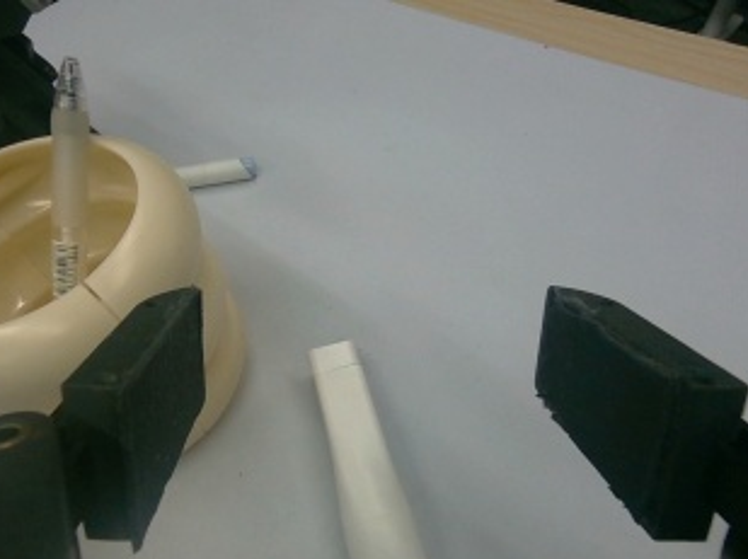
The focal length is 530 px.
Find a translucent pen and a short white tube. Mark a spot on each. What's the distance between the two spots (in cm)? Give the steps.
Translucent pen: at (66, 182), depth ≈ 17.2 cm
Short white tube: at (361, 482), depth ≈ 17.7 cm
Gap in the image plane ≈ 14.0 cm
Depth gap = 17.7 - 17.2 = 0.5 cm
Distance = √(gap in the image plane² + depth gap²) = √(14.0² + 0.5²) = 14.0 cm
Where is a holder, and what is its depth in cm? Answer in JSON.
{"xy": [163, 228], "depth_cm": 15.6}
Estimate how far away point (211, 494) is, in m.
0.201
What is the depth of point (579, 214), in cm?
26.0
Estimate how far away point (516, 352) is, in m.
0.220
